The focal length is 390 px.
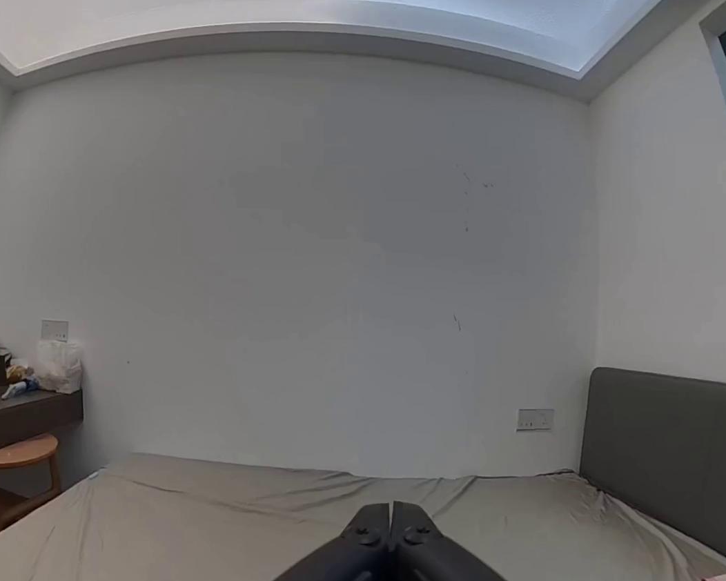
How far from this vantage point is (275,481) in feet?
4.22

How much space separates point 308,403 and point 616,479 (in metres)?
1.26

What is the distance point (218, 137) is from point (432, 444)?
1594mm

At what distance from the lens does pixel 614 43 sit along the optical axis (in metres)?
1.27

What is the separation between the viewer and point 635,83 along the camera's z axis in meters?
1.33

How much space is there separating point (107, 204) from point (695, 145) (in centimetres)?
237.2

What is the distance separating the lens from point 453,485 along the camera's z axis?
136.4cm

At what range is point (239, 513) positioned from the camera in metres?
1.01

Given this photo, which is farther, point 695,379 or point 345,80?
point 345,80

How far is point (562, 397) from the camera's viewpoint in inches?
60.28

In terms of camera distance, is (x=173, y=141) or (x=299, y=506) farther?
(x=173, y=141)

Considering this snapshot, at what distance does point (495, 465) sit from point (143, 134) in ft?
7.13

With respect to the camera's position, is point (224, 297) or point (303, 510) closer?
point (303, 510)

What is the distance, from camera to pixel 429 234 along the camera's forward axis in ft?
5.19

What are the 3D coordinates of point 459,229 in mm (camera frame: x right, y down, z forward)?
(395, -260, 1592)

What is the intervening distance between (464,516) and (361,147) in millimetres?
1474

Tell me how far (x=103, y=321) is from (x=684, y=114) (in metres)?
2.46

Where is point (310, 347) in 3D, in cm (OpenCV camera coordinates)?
(-20.3, 21.8, 150.4)

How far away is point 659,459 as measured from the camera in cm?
97.6

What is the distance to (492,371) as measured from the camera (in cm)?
152.7

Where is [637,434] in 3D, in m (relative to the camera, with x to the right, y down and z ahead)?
(0.997, 0.498, 1.125)
